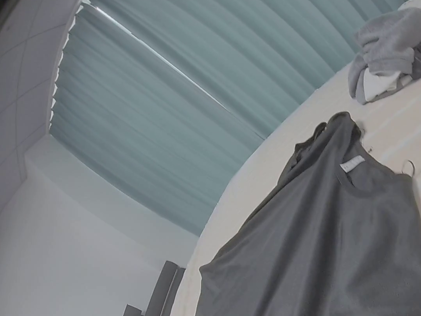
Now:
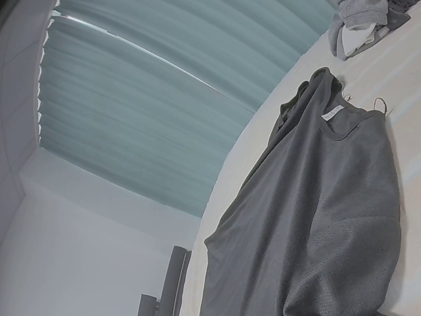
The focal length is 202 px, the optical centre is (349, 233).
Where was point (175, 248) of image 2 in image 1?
[167, 263]
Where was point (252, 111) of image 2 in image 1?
[262, 137]
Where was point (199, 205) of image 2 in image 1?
[198, 223]
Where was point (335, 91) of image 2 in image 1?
[355, 138]
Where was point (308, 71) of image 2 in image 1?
[325, 108]
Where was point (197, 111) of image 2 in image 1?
[207, 130]
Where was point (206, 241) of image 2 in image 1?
[201, 268]
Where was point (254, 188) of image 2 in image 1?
[259, 225]
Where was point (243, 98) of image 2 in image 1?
[255, 123]
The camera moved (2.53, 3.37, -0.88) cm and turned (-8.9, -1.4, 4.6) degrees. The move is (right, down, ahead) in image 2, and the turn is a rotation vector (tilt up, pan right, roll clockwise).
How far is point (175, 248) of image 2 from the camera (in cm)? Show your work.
Same point in image 1: (167, 263)
Lens distortion: too large to triangulate
Depth by eye ≈ 186.6 cm
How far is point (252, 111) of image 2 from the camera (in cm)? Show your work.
Same point in image 1: (262, 137)
Lens distortion: too large to triangulate
Depth by eye ≈ 144.7 cm
